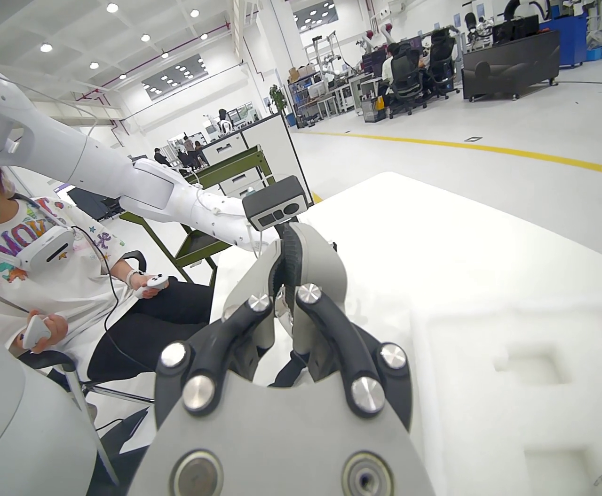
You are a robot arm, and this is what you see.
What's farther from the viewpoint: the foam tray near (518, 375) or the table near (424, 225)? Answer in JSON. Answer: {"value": "table"}
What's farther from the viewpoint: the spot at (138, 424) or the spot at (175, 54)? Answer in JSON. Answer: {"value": "spot at (175, 54)"}
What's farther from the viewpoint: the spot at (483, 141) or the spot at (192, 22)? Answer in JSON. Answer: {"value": "spot at (192, 22)"}
